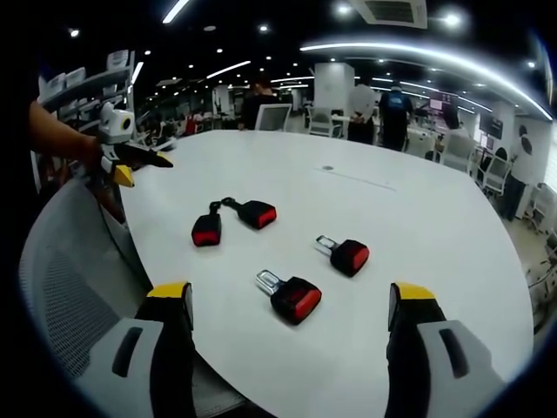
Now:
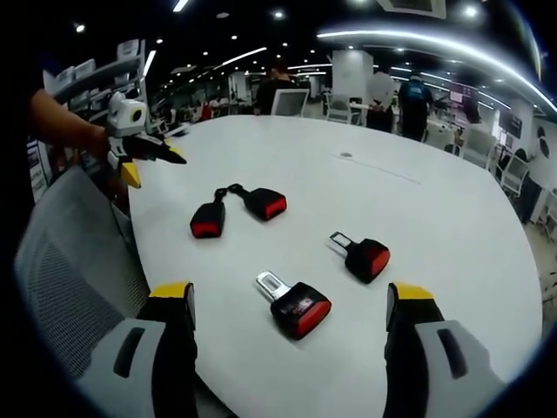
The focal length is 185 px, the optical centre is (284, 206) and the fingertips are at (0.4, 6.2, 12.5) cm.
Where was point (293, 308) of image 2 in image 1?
[290, 298]
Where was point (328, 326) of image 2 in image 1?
[320, 311]
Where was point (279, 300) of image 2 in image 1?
[277, 292]
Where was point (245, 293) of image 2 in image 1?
[246, 290]
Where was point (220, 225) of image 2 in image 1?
[218, 234]
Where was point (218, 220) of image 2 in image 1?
[216, 230]
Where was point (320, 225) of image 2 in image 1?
[307, 231]
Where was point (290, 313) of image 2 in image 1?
[288, 302]
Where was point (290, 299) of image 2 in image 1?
[287, 290]
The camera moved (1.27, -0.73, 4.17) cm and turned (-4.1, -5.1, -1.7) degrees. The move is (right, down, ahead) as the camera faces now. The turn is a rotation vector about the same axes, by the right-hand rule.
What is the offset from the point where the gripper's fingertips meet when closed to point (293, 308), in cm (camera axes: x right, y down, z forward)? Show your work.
Match in image 1: (290, 298)
Lens distortion: too large to triangulate
Depth ≈ 15.6 cm
Right of the camera ≈ 0.9 cm
Down from the camera ≈ 9.7 cm
Offset = (right, down, depth) - fingertips = (0.9, 9.7, 15.6) - (0.4, 6.2, 12.5) = (0.5, 3.5, 3.1) cm
Is that point where the fingertips would close? no
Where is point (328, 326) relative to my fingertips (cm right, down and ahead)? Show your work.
Match in image 1: (320, 311)
Lens distortion: too large to triangulate
Depth ≈ 15.9 cm
Right of the camera ≈ 4.6 cm
Down from the camera ≈ 12.5 cm
Offset = (right, down, depth) - fingertips = (4.6, 12.5, 15.9) - (0.4, 6.2, 12.5) = (4.2, 6.3, 3.4) cm
Is that point where the fingertips would close? no
